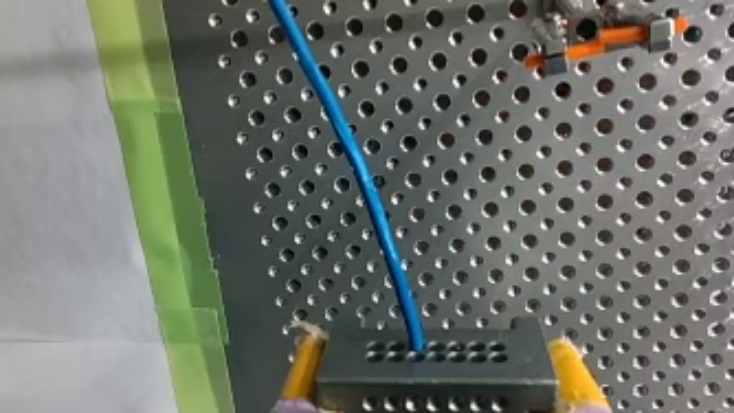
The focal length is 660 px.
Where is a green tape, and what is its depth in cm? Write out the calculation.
Position in the image: (174, 214)
Endpoints: (141, 240), (204, 226)
Size in the image = √((204 - 141)² + (240 - 226)²) = 65 px
Actual size ≈ 4.0 cm
Distance = focal length · actual size / size in the image = 660 · 4.0 / 65 = 40.6 cm
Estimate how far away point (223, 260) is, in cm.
39.3
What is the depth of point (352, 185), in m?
0.363
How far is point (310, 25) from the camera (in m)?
0.334
